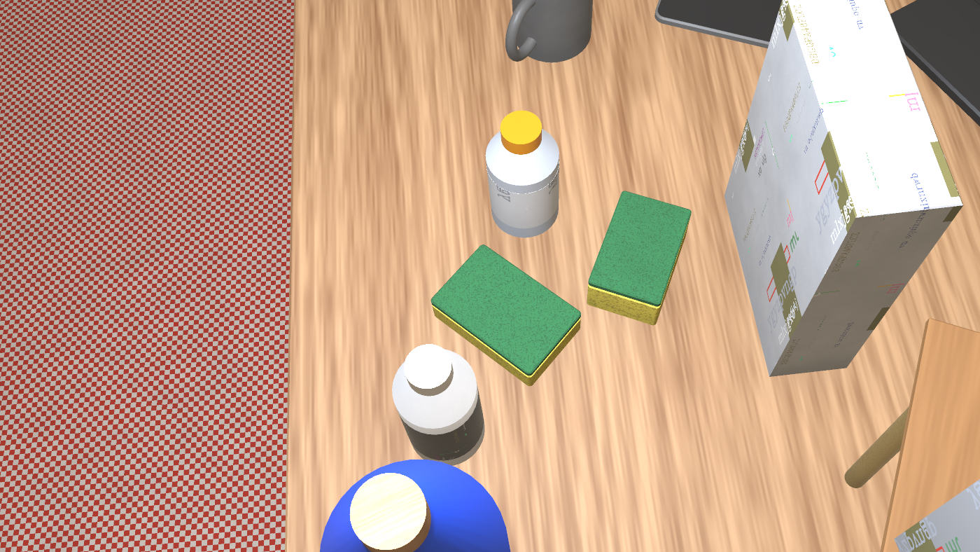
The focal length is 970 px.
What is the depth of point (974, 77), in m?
0.818
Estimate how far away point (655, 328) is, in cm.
74.2
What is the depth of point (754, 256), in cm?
72.2
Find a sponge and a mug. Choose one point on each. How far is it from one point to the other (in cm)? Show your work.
Sponge: at (638, 257), depth ≈ 72.6 cm
Mug: at (549, 29), depth ≈ 82.9 cm
Gap across the image ≈ 20.6 cm
Depth gap = 82.9 − 72.6 = 10.3 cm
Distance = √(gap across the image² + depth gap²) = √(20.6² + 10.3²) = 23.0 cm
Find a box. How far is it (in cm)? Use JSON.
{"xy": [834, 183], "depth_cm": 54.0}
